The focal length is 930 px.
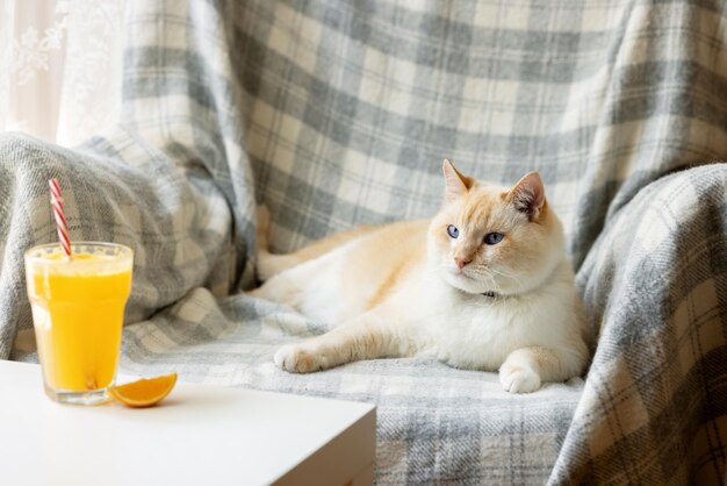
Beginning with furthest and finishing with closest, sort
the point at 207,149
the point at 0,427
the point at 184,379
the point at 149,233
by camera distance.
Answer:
the point at 207,149 > the point at 149,233 > the point at 184,379 > the point at 0,427

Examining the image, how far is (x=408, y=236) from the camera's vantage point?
6.15 feet

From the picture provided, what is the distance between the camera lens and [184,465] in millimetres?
766

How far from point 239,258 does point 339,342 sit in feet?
2.20

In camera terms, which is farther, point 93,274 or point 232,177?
point 232,177

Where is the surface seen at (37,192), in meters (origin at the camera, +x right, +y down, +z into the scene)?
(-0.52, -0.08, 1.47)

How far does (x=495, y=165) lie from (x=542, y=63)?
0.25 metres

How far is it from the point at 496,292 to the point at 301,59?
917 millimetres

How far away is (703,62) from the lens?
1.87 meters

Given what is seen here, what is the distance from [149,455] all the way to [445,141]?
55.7 inches

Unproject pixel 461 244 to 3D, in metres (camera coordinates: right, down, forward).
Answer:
(0.15, 0.00, 1.46)

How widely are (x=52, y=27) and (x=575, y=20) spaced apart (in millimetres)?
1104

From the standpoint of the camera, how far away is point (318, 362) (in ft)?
4.76

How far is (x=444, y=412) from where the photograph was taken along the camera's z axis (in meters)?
1.28

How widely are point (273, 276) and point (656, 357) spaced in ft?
3.20

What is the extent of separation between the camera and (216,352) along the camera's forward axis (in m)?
1.58

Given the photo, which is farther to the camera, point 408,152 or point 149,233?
point 408,152

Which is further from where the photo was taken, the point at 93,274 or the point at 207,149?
the point at 207,149

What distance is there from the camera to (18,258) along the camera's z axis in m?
1.42

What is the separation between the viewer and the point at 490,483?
1.23m

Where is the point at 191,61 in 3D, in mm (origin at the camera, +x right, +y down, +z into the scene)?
(-394, -415, 2121)

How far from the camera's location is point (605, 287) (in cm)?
163

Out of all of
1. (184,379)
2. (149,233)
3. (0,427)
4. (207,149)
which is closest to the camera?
(0,427)
